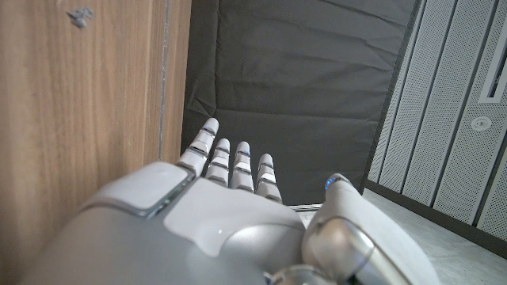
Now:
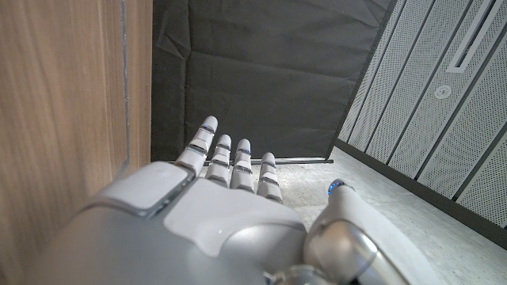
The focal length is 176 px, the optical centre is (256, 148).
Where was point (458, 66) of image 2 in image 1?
[491, 96]
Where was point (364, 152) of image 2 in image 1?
[399, 193]
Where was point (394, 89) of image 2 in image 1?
[421, 126]
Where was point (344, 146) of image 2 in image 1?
[376, 188]
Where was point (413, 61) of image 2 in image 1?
[435, 98]
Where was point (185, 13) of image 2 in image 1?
[212, 80]
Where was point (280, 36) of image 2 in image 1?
[296, 88]
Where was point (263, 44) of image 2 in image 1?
[281, 97]
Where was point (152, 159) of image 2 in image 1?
hidden
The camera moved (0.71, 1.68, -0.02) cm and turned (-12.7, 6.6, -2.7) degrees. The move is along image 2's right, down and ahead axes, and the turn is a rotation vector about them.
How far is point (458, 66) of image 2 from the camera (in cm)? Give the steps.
Same point in image 1: (491, 96)
Lens distortion: small, but non-square pixels can throw off triangulation
Depth by eye: about 100.6 cm
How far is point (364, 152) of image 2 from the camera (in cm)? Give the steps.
Same point in image 1: (399, 193)
Lens distortion: small
With the camera's turn undone = (399, 193) rotated by (12.7, -6.6, 2.7) degrees = (363, 157)
Disparity in y = 157 - 152 = 5 px, too small to triangulate
Depth by eye: about 147.7 cm
